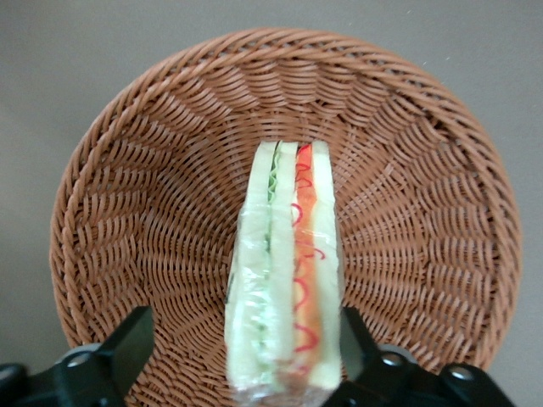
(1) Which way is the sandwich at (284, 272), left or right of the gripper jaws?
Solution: right
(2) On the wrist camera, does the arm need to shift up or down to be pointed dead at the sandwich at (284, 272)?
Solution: up
